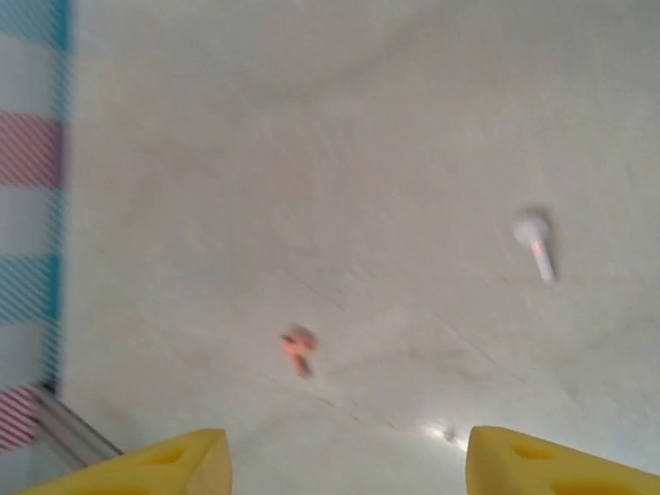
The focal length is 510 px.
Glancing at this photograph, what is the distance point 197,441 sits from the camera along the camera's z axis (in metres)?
0.083

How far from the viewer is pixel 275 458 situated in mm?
370

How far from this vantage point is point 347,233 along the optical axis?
32.4 centimetres

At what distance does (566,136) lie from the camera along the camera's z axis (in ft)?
0.780

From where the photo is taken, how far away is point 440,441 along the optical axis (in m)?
0.282

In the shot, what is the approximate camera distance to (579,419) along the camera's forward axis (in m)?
0.234

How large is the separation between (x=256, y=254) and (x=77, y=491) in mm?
313

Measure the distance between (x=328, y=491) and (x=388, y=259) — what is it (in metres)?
0.165

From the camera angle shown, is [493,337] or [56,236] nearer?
[493,337]

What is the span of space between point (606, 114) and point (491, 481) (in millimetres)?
203

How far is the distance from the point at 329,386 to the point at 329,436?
1.32 inches

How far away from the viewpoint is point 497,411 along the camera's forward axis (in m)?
0.260

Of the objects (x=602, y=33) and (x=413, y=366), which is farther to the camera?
(x=413, y=366)

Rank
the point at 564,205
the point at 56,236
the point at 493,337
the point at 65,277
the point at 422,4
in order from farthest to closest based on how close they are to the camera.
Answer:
the point at 56,236 → the point at 65,277 → the point at 422,4 → the point at 493,337 → the point at 564,205

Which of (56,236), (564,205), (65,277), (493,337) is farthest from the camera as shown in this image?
(56,236)

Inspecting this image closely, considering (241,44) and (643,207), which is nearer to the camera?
(643,207)

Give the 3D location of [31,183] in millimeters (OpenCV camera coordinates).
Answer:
(-374, -80, 642)

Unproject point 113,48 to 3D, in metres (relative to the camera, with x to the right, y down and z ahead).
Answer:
(-0.217, -0.199, 0.515)

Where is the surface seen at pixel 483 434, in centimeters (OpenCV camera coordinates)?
(2.5, 3.1, 8.3)

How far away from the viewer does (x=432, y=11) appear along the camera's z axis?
0.929 ft

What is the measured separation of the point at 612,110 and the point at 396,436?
0.685 ft

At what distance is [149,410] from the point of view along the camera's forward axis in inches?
19.07

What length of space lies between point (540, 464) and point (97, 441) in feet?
1.930
